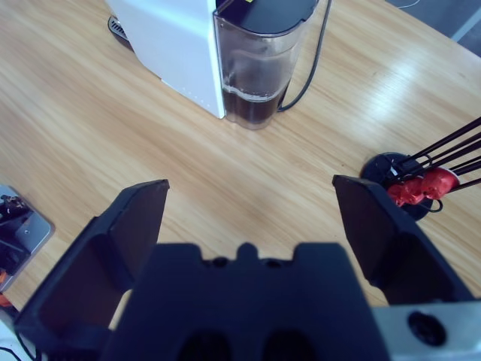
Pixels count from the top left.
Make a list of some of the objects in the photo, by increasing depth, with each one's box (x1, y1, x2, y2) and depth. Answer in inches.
- white coffee machine: [107, 0, 319, 129]; 9.2 in
- red coffee capsule: [422, 168, 460, 199]; 9.2 in
- red coffee capsule: [401, 176, 425, 205]; 10.5 in
- red coffee capsule: [387, 184, 405, 207]; 11.6 in

